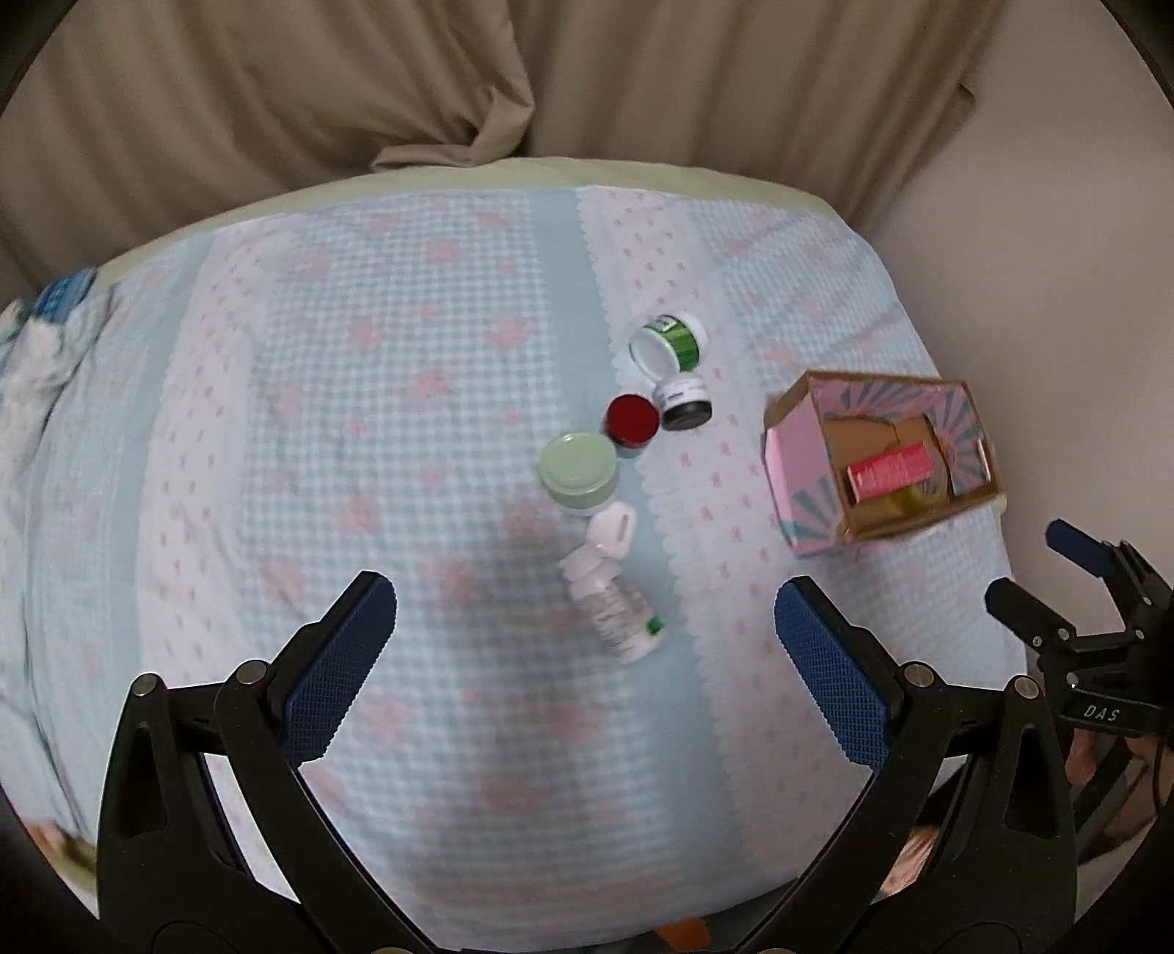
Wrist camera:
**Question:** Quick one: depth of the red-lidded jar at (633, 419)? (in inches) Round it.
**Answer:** Measured from the camera, the red-lidded jar at (633, 419) is 17 in away.

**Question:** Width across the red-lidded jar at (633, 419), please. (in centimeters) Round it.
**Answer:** A grasp on the red-lidded jar at (633, 419) requires a jaw opening of about 5 cm.

